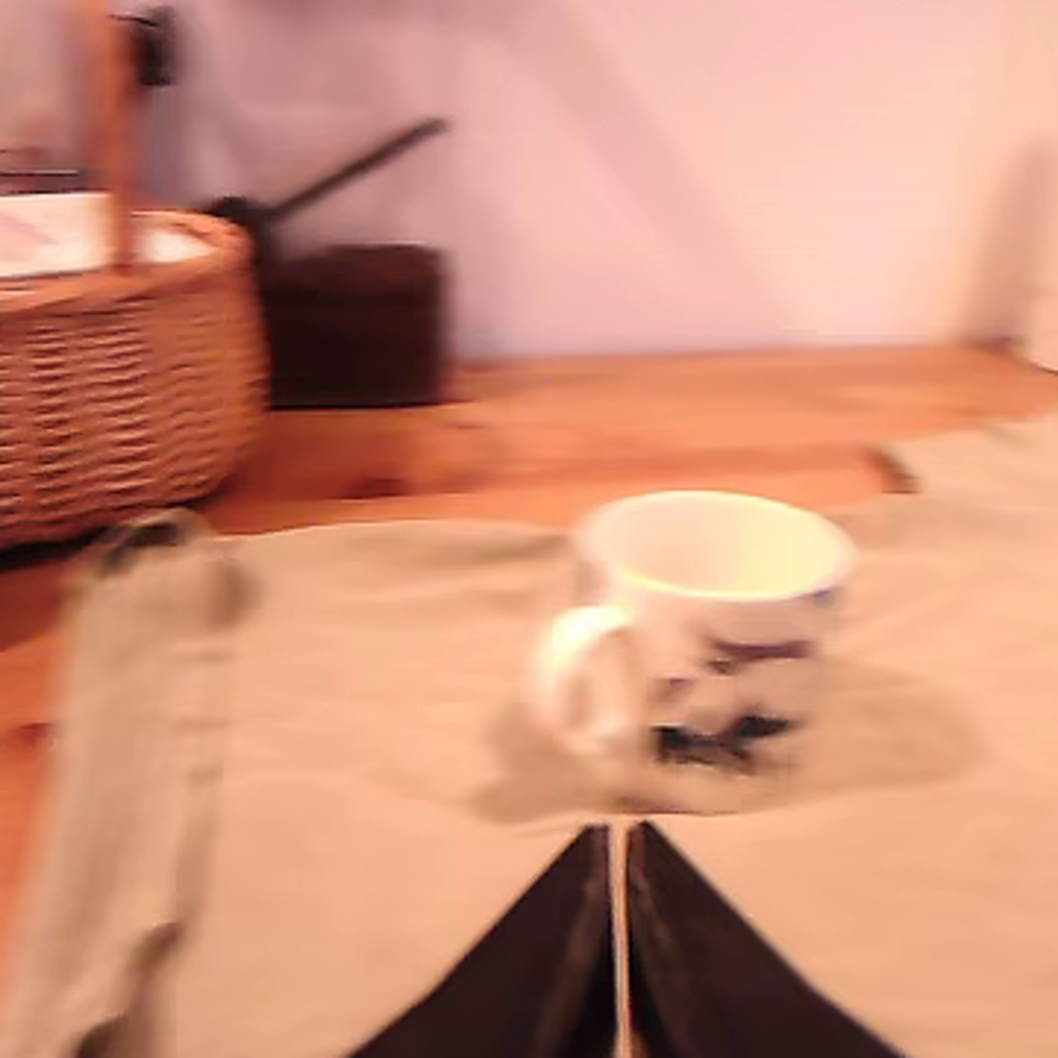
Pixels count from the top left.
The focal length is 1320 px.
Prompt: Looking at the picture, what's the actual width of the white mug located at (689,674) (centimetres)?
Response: 7.9 centimetres

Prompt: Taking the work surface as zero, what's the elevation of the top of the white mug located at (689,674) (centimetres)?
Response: 7.0 centimetres

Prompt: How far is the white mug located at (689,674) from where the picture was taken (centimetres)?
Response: 39.4 centimetres

